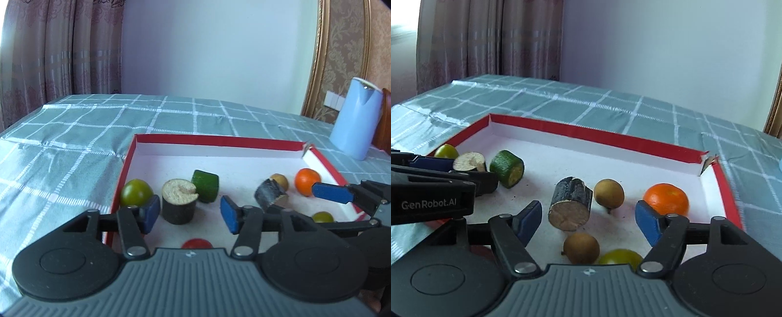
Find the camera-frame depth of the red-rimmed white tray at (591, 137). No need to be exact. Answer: 0.27 m
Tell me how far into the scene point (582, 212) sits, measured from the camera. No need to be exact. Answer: 0.16 m
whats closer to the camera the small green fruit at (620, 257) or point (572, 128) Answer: the small green fruit at (620, 257)
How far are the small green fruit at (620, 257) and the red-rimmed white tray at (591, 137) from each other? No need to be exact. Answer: 0.17 m
